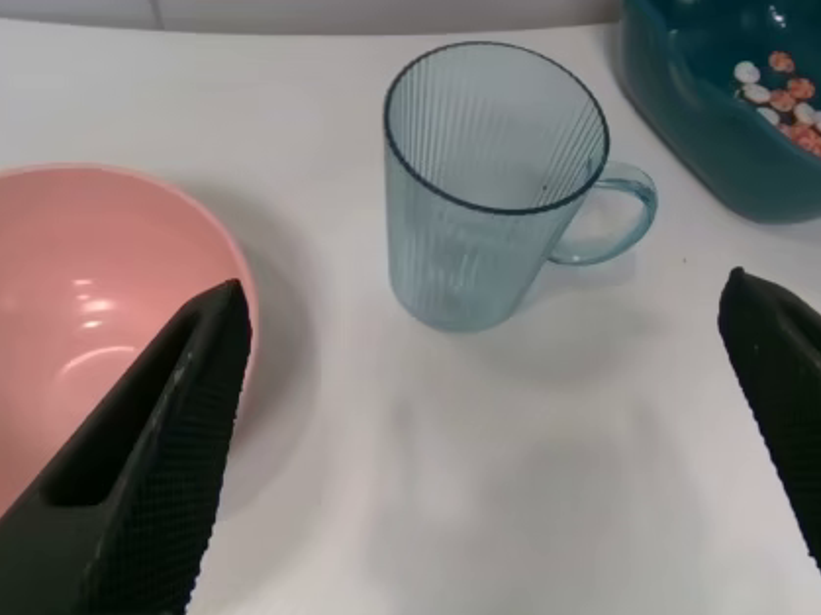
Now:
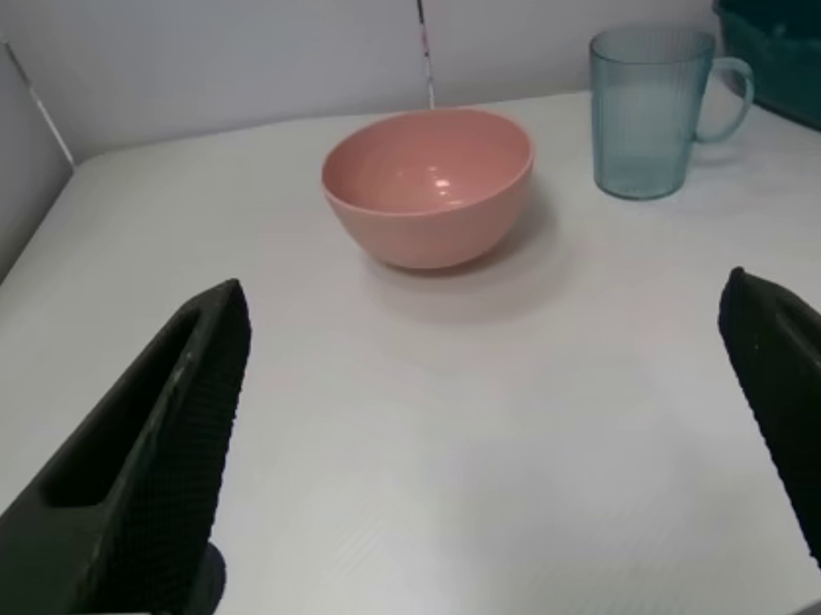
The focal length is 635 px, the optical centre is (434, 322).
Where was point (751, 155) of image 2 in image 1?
[626, 234]
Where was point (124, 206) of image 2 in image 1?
out of view
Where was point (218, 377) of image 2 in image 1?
on the gripper
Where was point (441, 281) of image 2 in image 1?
hidden
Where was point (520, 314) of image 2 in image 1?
[240, 606]
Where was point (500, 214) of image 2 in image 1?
hidden
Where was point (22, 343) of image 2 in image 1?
out of view
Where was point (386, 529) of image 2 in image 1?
out of view
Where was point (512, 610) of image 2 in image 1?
out of view
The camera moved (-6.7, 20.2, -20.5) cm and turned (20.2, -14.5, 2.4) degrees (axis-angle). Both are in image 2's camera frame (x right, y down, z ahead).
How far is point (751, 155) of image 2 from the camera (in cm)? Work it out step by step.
In image 1: (626, 234)
Lens distortion: small
Corrected for the turn = (626, 234) rotated by (-20.2, 14.5, -2.4) degrees = (826, 452)
Shift in y = 452 − 155 = 297 px
Pixels from centre = 452 − 322 = 130 px
Depth = (focal length × move down − pixels from centre × move ahead) ÷ shift = (635 × 20.2 − 130 × (-20.5)) ÷ 297 = (12827 − (-2665)) ÷ 297 = 15492 ÷ 297 = 52.2 cm
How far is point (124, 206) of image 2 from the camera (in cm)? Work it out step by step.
In image 1: out of view, so can't triangulate
Depth ≈ 59.7 cm
